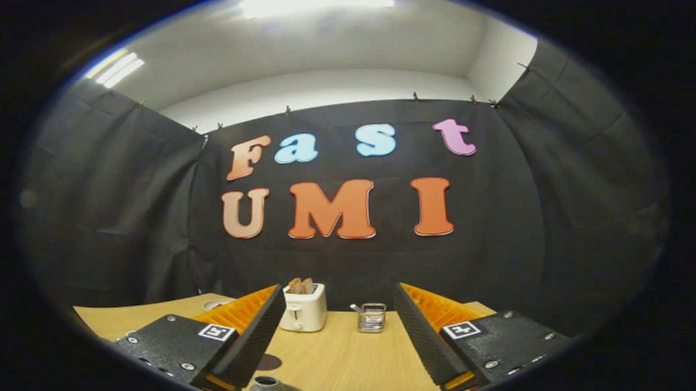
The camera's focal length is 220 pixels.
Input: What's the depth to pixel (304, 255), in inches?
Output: 34.5 in.
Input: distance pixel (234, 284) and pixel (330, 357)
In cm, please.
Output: roughly 73.7 cm
